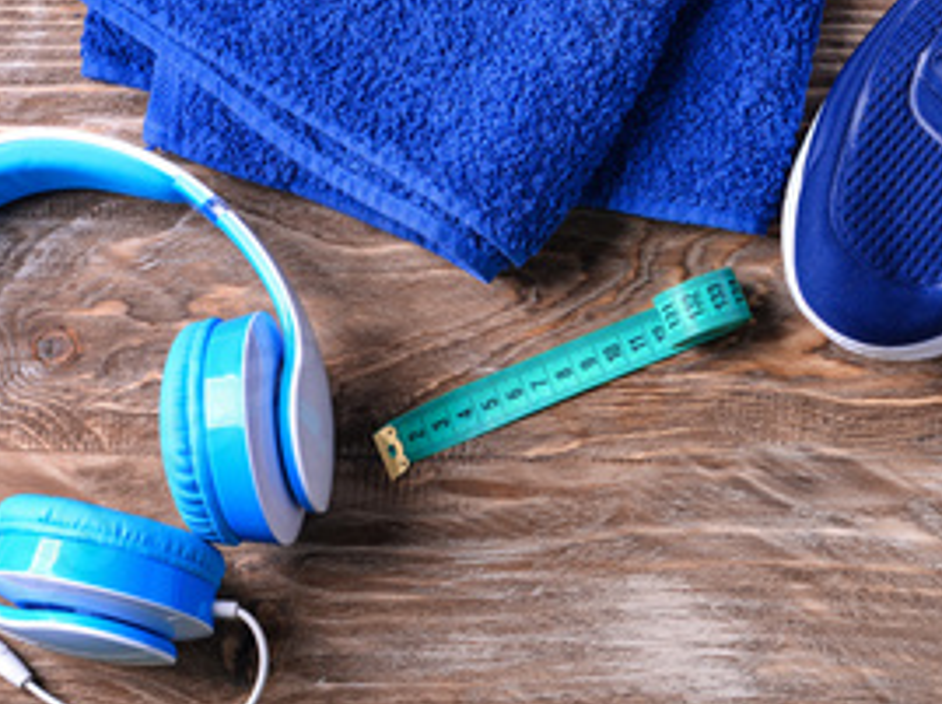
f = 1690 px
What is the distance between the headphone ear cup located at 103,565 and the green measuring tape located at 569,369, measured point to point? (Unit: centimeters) About 18.8 centimeters.
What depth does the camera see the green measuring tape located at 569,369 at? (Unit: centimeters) About 65.4 centimeters.
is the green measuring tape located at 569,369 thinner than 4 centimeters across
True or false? True.
